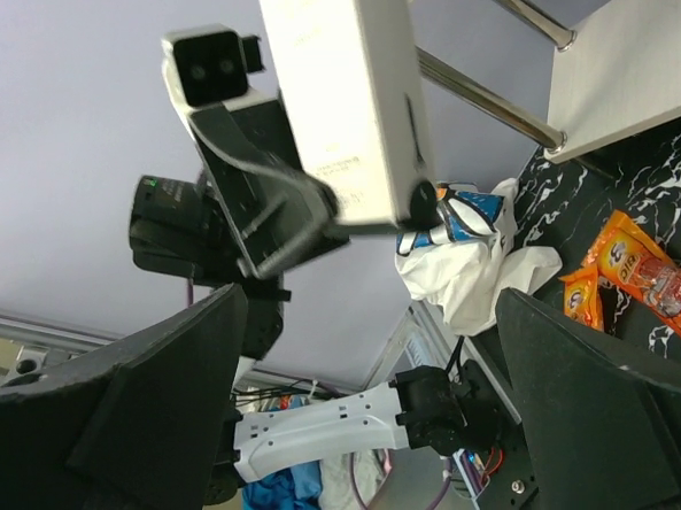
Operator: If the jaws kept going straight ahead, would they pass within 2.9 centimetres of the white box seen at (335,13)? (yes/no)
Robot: no
